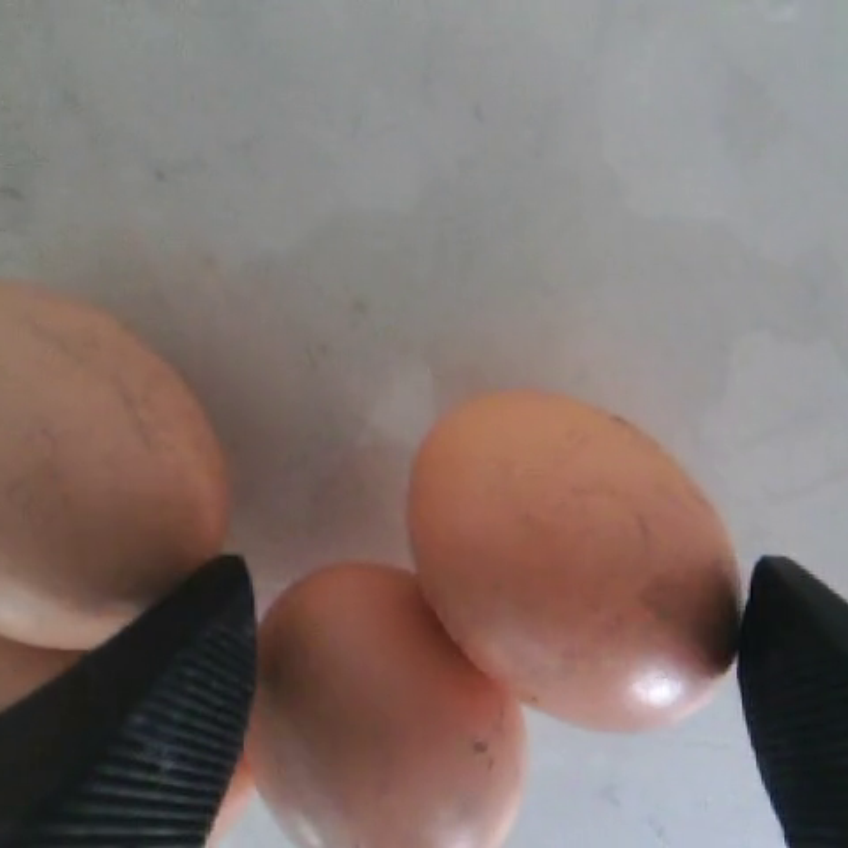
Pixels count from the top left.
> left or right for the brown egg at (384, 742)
left
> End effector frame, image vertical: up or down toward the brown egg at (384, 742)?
down
